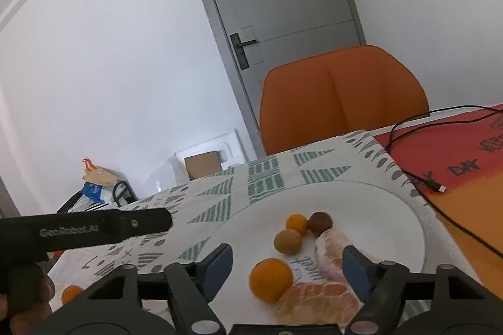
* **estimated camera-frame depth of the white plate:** 24.2 centimetres.
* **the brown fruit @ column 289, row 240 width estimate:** 2.7 centimetres.
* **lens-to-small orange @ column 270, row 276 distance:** 20.9 centimetres.
